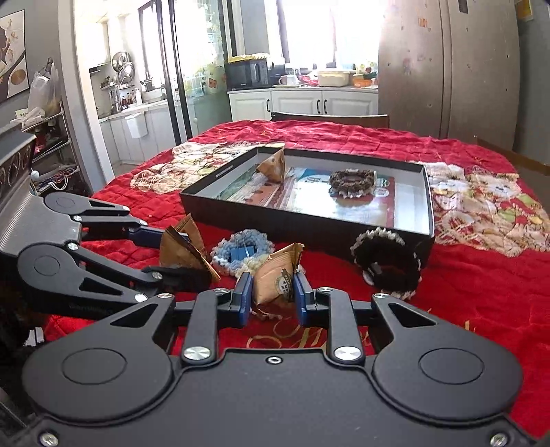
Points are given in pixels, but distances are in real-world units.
The estimated distance from point [249, 124] to point [459, 46] is 126.8 cm.
Point [249, 124] is at a depth of 80.6 cm.
The camera sees point [182, 115] at a depth of 194.7 cm.
